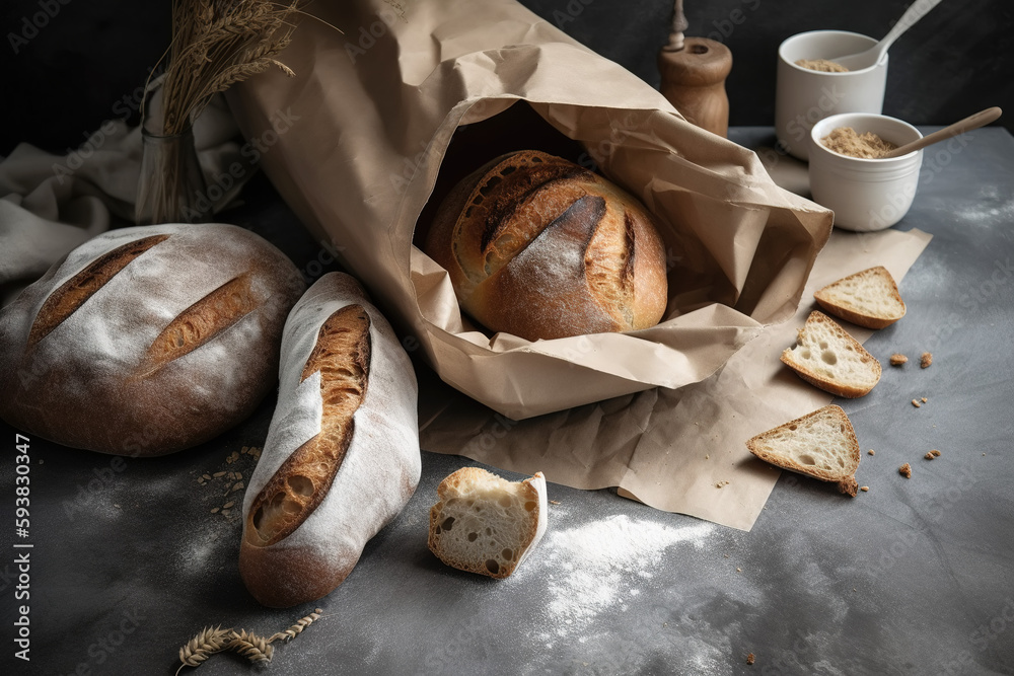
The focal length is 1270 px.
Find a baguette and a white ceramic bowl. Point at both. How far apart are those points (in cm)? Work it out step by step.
Baguette: pixel (331, 446), depth ≈ 86.0 cm
White ceramic bowl: pixel (821, 87), depth ≈ 118.7 cm
Difference across the image ≈ 51.4 cm
Depth difference = 118.7 − 86.0 = 32.7 cm
Total distance = √(difference across the image² + depth difference²) = √(51.4² + 32.7²) = 60.9 cm
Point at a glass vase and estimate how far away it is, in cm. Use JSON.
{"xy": [170, 180], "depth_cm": 107.5}
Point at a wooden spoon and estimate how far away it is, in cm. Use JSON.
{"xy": [947, 132], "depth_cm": 106.3}
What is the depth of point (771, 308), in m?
0.970
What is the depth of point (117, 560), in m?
0.874
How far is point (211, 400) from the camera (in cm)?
93.5
